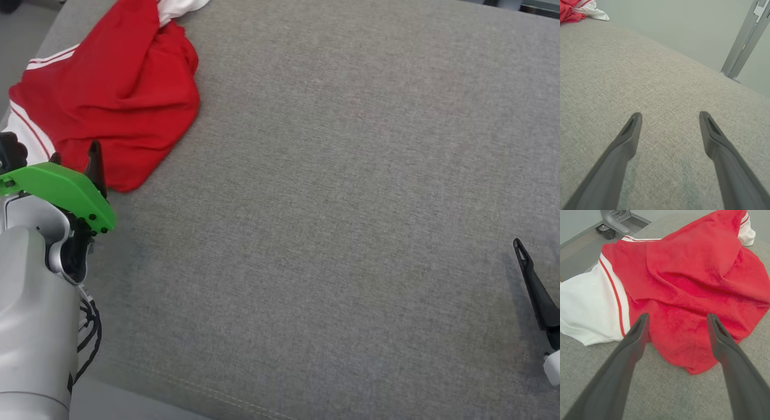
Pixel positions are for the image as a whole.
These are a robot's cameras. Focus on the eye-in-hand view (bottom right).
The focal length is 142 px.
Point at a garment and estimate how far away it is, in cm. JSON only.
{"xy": [691, 277], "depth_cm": 15.4}
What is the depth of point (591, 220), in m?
0.638
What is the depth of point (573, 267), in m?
0.622
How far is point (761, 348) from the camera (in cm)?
16.8
